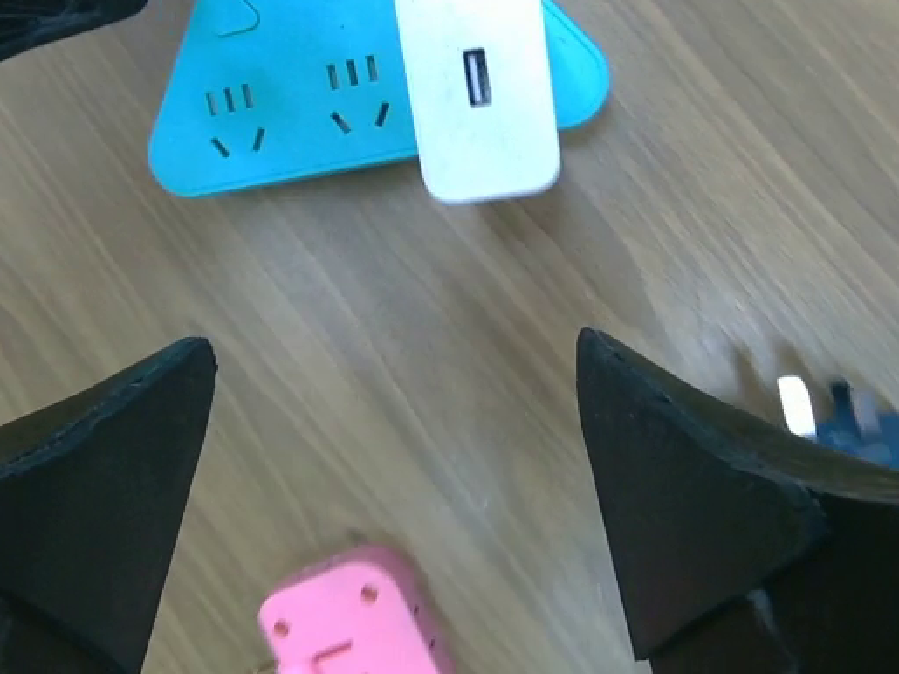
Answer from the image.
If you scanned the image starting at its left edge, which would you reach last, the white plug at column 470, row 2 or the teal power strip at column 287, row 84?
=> the white plug
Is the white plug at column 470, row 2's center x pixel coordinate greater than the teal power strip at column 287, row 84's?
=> yes
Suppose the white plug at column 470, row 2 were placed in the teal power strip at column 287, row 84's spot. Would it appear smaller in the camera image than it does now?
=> yes
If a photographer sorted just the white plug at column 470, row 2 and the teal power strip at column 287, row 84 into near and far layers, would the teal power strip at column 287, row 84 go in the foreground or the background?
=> the background
